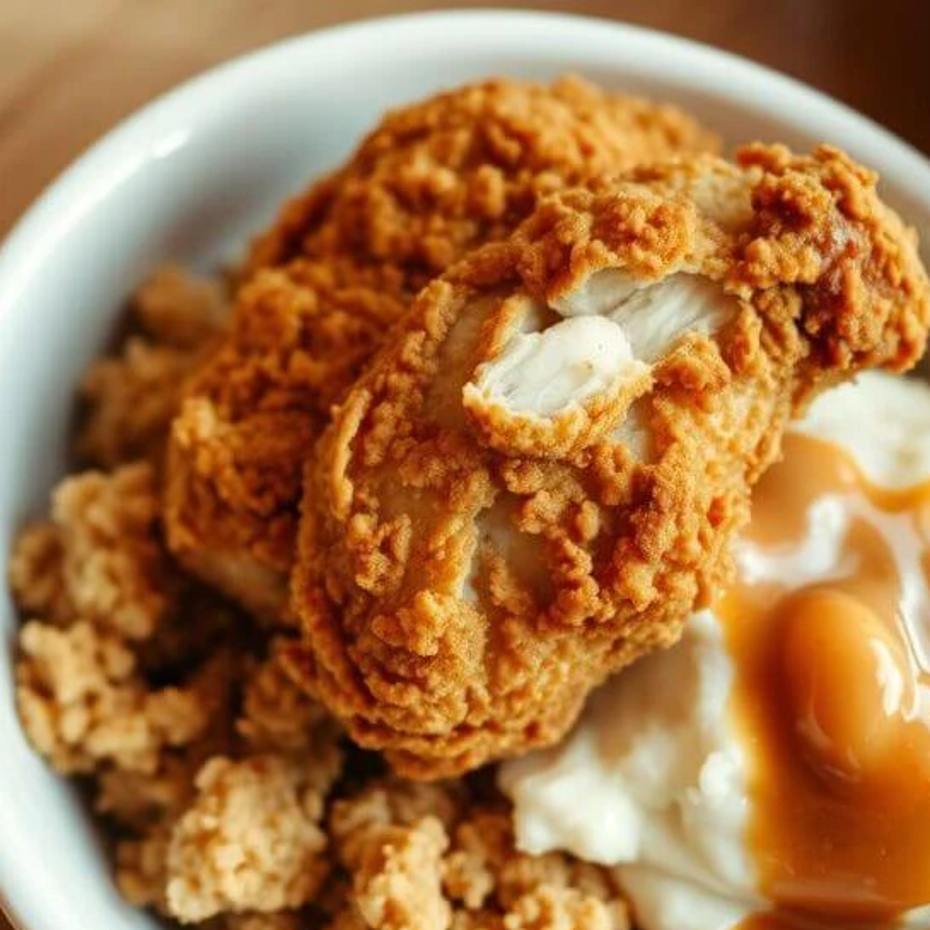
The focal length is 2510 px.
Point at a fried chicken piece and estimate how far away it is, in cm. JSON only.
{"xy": [581, 441], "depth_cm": 34.1}
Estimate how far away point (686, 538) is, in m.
0.34
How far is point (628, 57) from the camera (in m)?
0.40
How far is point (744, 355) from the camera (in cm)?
34.9
